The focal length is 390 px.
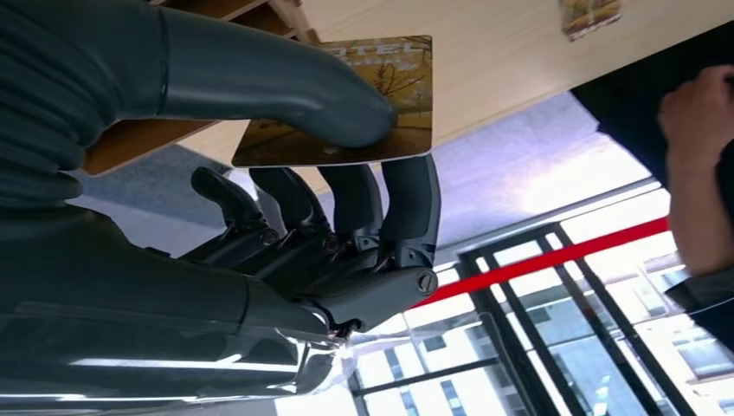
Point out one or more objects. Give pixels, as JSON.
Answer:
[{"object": "light wooden table", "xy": [502, 52]}, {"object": "hotel key card", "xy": [414, 95]}]

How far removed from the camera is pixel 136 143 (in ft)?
1.189

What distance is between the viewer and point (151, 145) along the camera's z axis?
14.05 inches

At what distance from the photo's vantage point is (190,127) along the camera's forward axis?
0.349 m

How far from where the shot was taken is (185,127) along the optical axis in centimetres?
35.0
